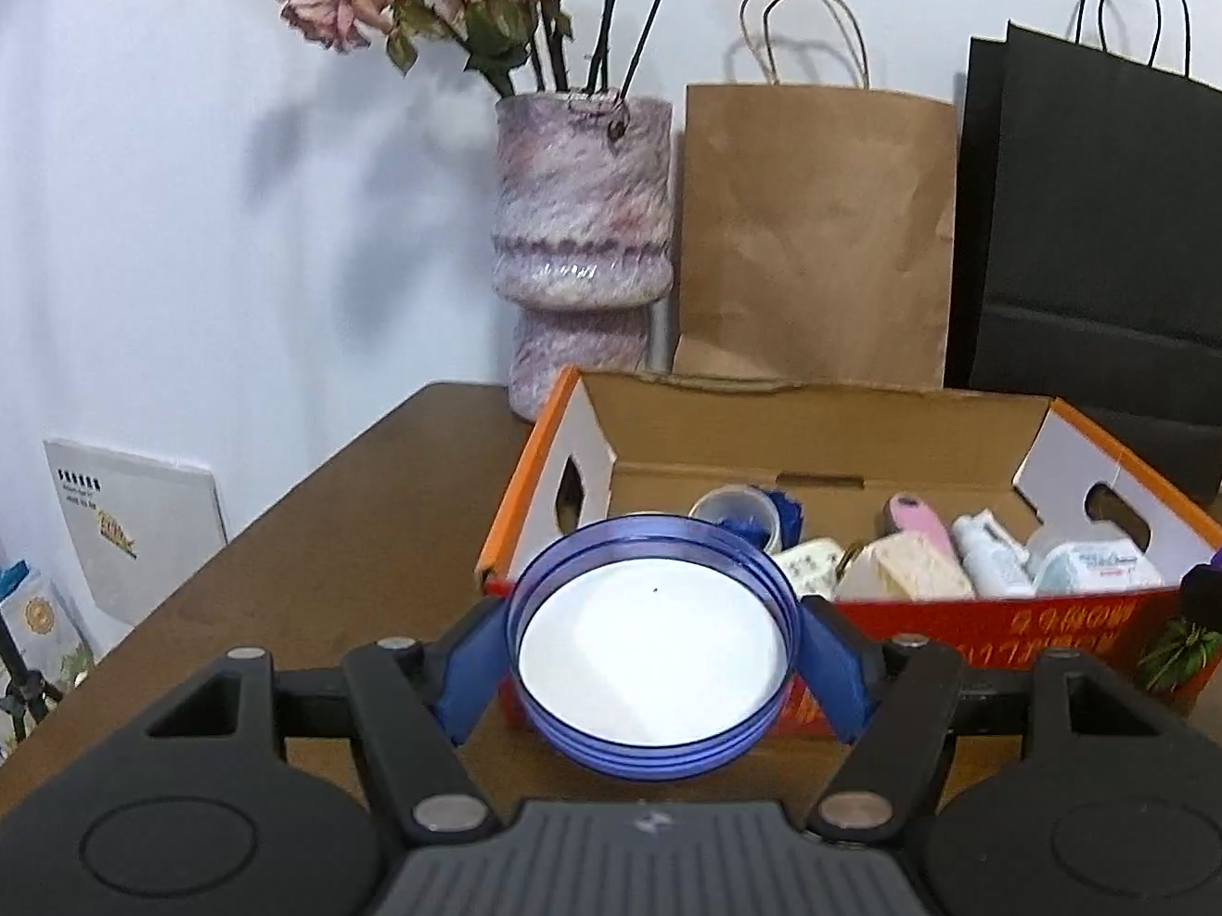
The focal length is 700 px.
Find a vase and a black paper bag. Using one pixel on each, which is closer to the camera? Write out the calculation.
Vase: pixel (585, 166), depth ≈ 42.6 cm
Black paper bag: pixel (1115, 187), depth ≈ 38.7 cm
Depths: 38.7 < 42.6
Answer: black paper bag
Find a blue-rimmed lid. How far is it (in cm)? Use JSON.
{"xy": [647, 535], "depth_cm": 15.6}
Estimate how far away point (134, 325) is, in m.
0.683
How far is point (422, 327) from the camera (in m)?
0.627
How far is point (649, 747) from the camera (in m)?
0.123
